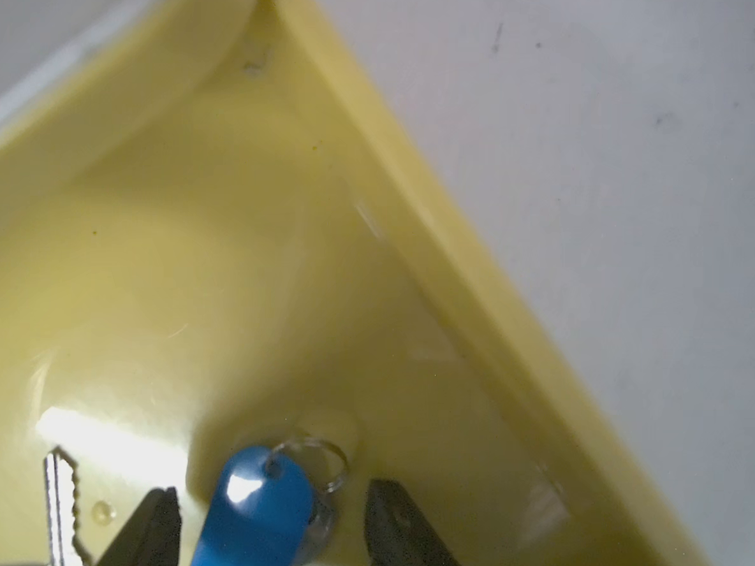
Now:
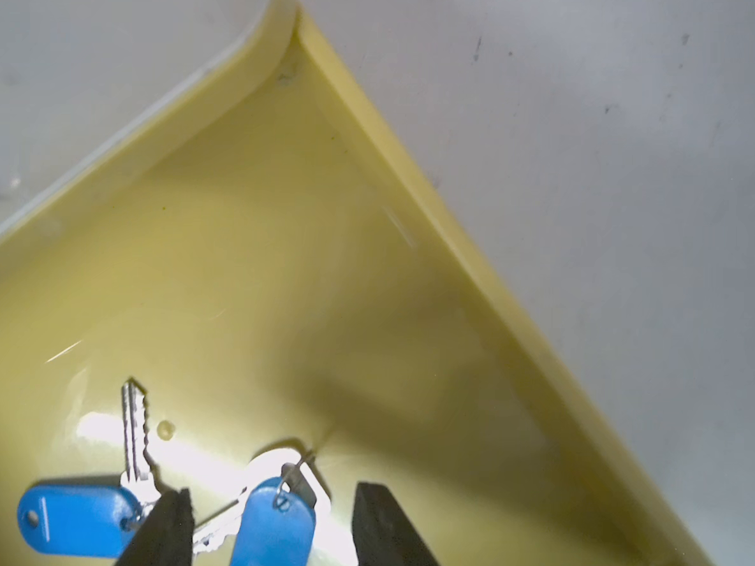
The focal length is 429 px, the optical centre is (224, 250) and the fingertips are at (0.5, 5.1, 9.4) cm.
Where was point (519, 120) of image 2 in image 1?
[549, 126]
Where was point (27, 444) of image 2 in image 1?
out of view
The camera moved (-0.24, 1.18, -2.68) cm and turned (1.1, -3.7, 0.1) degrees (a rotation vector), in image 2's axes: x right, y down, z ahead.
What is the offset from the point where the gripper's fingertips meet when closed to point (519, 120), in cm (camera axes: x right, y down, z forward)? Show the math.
In image 1: (549, 126)
Lens distortion: small
Without the rotation = (549, 126) rotated by (-1.1, 3.7, -0.1) degrees = (593, 128)
Shift in x = 593 - 519 = 74 px
Pixels from centre = 593 - 224 = 369 px
Depth = (focal length × move right - pixels from centre × move ahead) / shift = (429 × (-0.24) - 369 × (-2.68)) / 74 = (-102.96 - (-988.92)) / 74 = 885.96 / 74 = 12.0 cm
Right of the camera ≈ 8.2 cm
Down from the camera ≈ -3.4 cm
From the fingertips = (right, down, depth) - fingertips = (8.2, -3.4, 12.0) - (0.5, 5.1, 9.4) = (7.7, -8.5, 2.6) cm
Between the fingers? no
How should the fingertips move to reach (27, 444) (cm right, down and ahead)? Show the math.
In image 1: out of view, so can't triangulate
Estimated depth ≈ 15.0 cm
Right of the camera ≈ -6.9 cm
Down from the camera ≈ 6.3 cm
From the fingertips = (right, down, depth) - fingertips = (-6.9, 6.3, 15.0) - (0.5, 5.1, 9.4) = (-7.4, 1.2, 5.6) cm
Between the fingers? no
